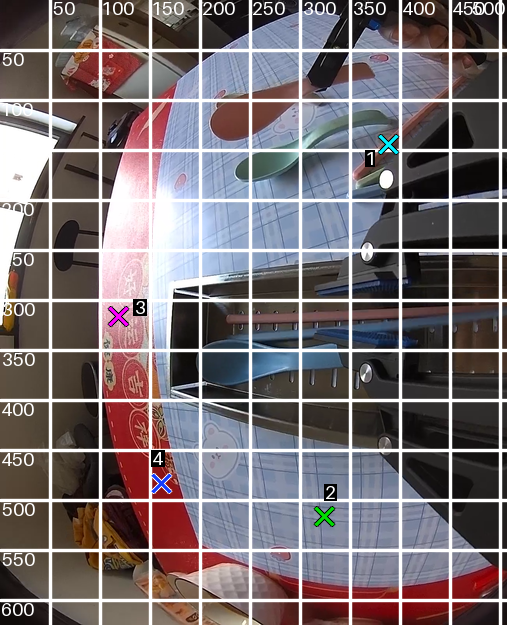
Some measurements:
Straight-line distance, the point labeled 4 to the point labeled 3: 10.1 inches.
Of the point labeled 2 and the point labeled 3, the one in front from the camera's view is the point labeled 2.
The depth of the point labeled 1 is 5.1 inches.
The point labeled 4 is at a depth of 10.0 inches.
